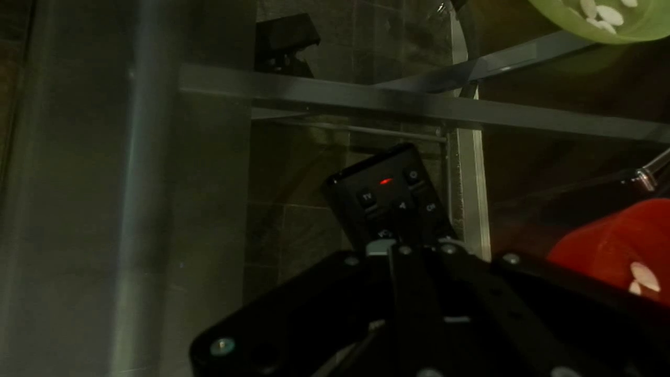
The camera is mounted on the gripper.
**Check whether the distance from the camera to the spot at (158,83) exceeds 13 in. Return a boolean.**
false

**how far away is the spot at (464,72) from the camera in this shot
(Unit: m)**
0.672 m

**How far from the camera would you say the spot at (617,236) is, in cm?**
23.5 cm

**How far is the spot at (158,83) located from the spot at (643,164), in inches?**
13.1 in

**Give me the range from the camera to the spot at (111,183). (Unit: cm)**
18.1 cm

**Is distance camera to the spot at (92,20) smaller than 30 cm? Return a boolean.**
true

